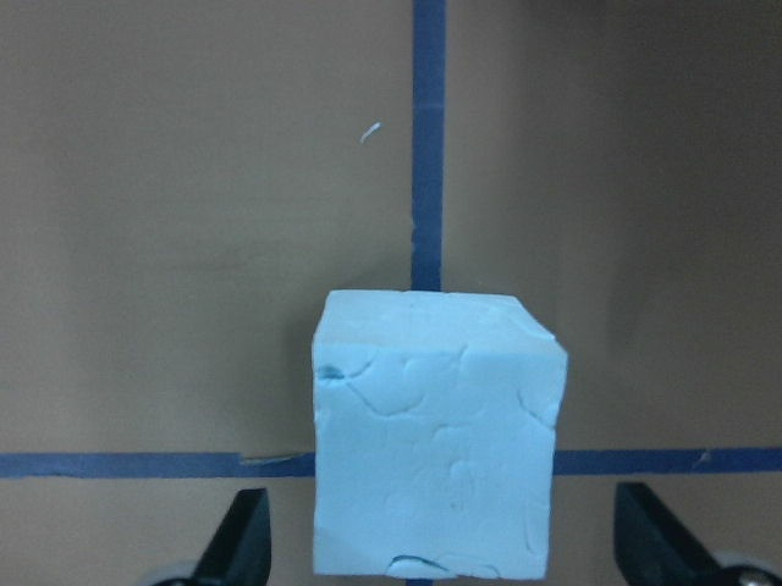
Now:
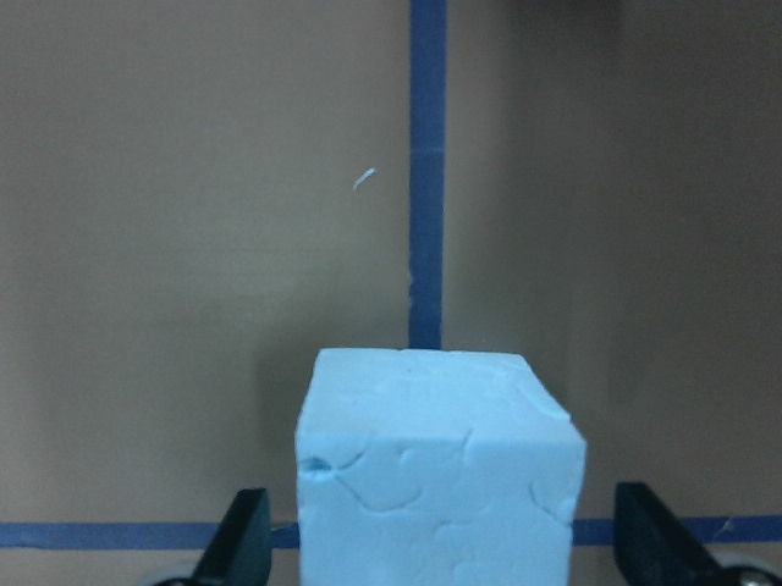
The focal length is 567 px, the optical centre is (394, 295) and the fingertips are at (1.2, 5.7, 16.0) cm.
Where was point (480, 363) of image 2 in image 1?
[476, 301]
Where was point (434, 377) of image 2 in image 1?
[434, 310]
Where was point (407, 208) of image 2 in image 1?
[410, 159]
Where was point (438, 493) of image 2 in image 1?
[437, 398]
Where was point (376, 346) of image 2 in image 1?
[382, 288]
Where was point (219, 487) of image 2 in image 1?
[238, 420]
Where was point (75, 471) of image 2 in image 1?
[105, 406]
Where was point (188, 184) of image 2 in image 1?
[210, 137]
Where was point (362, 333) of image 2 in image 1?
[368, 277]
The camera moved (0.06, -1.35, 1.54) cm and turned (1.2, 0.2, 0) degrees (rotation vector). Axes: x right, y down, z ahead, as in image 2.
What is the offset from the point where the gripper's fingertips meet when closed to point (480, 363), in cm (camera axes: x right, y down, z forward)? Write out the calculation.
Same point in image 1: (476, 301)
Lens distortion: small
Corrected for the turn = (476, 301) rotated by (-1.2, -0.2, 0) degrees = (474, 313)
Parallax in y = 313 − 363 = -50 px
Pixels from centre = 313 − 295 = 18 px
Depth = (focal length × move down − pixels from centre × move ahead) ÷ parallax = (567 × (-1.35) − 18 × 1.54) ÷ (-50) = (-765.45 − 27.72) ÷ (-50) = -793.17 ÷ (-50) = 15.9 cm
Right of the camera = (x − centre x) × depth ÷ focal length = (480 − 394) × 15.9 ÷ 567 = 2.4 cm
Down from the camera = (y − centre y) × depth ÷ focal length = (363 − 295) × 15.9 ÷ 567 = 1.9 cm
Offset = (right, down, depth) − fingertips = (2.4, 1.9, 15.9) − (1.2, 5.7, 16.0) = (1.2, -3.8, -0.1) cm
Is that point where the fingertips would close? no
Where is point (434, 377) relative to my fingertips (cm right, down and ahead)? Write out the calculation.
Same point in image 1: (434, 310)
Lens distortion: small
Corrected for the turn = (434, 310) rotated by (-1.2, -0.2, 0) degrees = (432, 322)
Parallax in y = 322 − 377 = -55 px
Pixels from centre = 322 − 295 = 27 px
Depth = (focal length × move down − pixels from centre × move ahead) ÷ parallax = (567 × (-1.35) − 27 × 1.54) ÷ (-55) = (-765.45 − 41.58) ÷ (-55) = -807.03 ÷ (-55) = 14.7 cm
Right of the camera = (x − centre x) × depth ÷ focal length = (434 − 394) × 14.7 ÷ 567 = 1.0 cm
Down from the camera = (y − centre y) × depth ÷ focal length = (377 − 295) × 14.7 ÷ 567 = 2.1 cm
Offset = (right, down, depth) − fingertips = (1.0, 2.1, 14.7) − (1.2, 5.7, 16.0) = (-0.2, -3.6, -1.3) cm
Is that point where the fingertips would close? no
